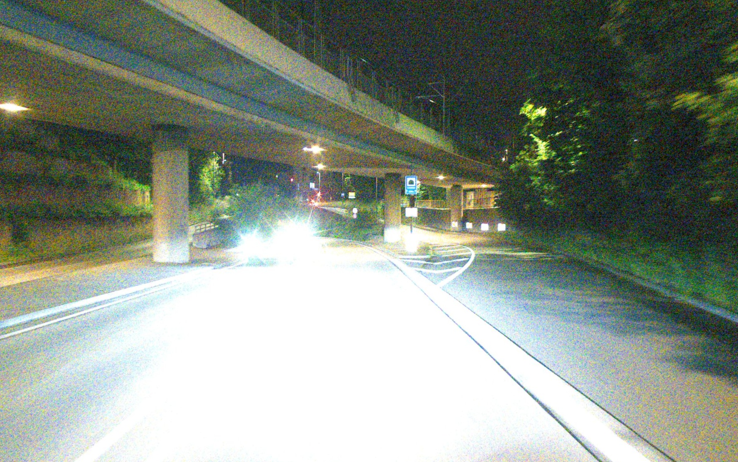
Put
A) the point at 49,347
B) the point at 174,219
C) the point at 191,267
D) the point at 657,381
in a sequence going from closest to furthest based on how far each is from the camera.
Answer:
the point at 657,381 → the point at 49,347 → the point at 191,267 → the point at 174,219

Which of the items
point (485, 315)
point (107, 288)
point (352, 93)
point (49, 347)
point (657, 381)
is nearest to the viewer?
point (657, 381)

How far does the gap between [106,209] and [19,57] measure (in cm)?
2898

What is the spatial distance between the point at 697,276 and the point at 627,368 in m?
7.59

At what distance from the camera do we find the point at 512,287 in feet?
53.0

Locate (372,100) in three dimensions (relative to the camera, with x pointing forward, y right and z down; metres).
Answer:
(31.58, 0.19, -5.87)

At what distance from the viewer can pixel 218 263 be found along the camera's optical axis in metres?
26.7

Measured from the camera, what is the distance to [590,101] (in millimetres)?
26152

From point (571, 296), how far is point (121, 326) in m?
8.97

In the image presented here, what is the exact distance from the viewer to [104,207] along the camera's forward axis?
141 feet

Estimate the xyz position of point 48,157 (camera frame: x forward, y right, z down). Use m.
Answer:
(39.36, -18.70, -4.06)

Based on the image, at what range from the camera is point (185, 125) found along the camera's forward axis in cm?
2542

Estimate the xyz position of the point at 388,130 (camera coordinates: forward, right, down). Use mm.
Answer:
(35800, 1065, -5093)

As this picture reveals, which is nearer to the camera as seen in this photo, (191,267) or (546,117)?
(191,267)

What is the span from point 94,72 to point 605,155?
18.3 metres

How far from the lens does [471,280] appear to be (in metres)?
18.1

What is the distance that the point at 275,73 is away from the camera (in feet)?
71.4

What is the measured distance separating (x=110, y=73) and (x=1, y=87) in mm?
3971

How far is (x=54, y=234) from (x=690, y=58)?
3048 centimetres

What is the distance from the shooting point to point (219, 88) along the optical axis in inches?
851

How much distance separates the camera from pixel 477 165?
193 ft

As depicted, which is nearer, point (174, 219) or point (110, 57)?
point (110, 57)

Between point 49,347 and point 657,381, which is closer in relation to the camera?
point 657,381
